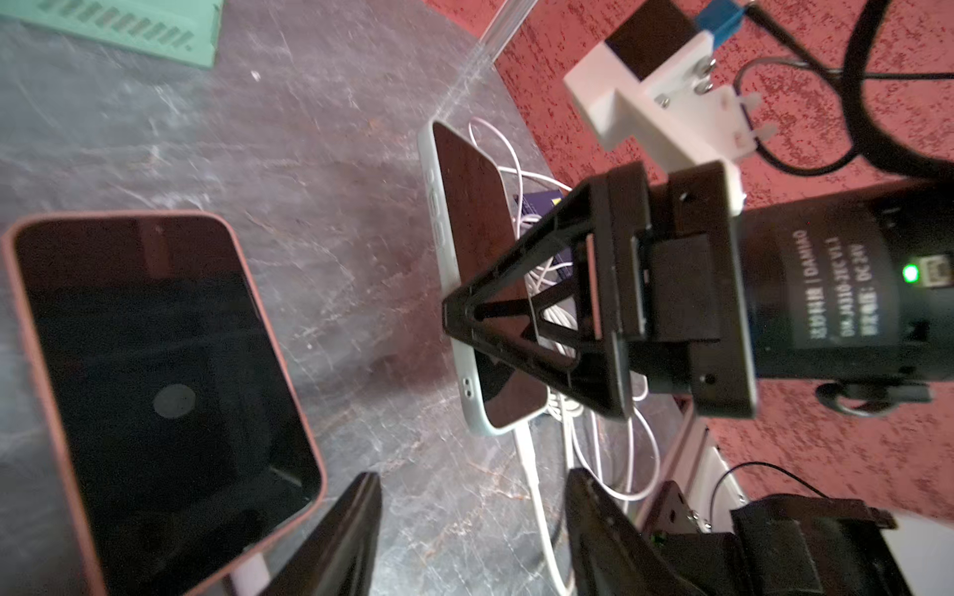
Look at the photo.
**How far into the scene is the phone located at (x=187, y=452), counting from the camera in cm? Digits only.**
13.3

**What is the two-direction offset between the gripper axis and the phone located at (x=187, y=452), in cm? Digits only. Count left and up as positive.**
[11.4, -2.4]

